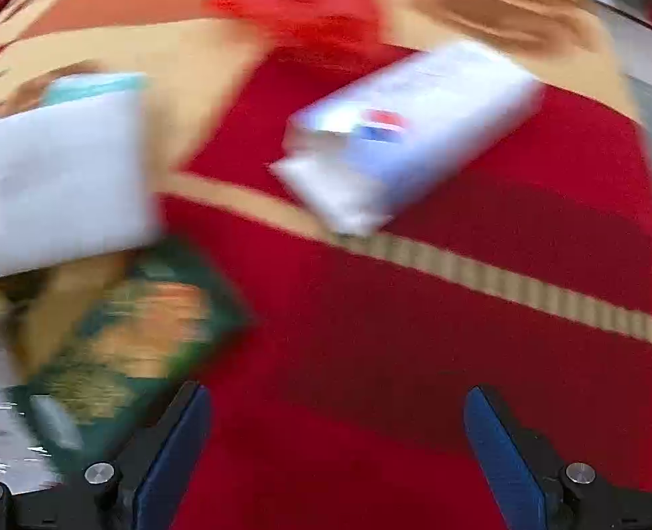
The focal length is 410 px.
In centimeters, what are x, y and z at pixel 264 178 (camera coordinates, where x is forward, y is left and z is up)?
(16.6, 2.5, 3.5)

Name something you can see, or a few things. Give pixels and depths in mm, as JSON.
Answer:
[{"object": "green packet", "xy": [134, 342], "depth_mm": 132}, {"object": "Pepsi-logo box", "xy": [409, 127], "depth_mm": 151}, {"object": "red bag", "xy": [321, 6], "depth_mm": 154}, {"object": "foam block", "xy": [47, 188], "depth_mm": 111}]

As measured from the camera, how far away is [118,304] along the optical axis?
14.0cm

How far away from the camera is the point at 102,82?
0.566ft

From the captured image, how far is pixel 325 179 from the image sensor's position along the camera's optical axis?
0.493 ft

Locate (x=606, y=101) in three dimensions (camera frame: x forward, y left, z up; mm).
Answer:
(187, -162, 97)

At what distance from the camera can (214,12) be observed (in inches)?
9.65

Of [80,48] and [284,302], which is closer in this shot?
[284,302]

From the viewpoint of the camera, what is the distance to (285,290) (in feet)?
0.467

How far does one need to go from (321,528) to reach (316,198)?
4.37 inches

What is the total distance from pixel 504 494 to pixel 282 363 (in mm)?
79

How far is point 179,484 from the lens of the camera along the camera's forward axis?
3.23 inches

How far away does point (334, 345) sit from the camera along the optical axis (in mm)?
133

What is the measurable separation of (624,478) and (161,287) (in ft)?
0.593

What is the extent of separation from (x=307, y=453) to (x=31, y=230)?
0.114 metres

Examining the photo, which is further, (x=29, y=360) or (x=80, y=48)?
(x=80, y=48)

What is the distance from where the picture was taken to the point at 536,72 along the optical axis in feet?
0.648

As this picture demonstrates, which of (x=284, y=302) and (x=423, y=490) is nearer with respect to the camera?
(x=423, y=490)
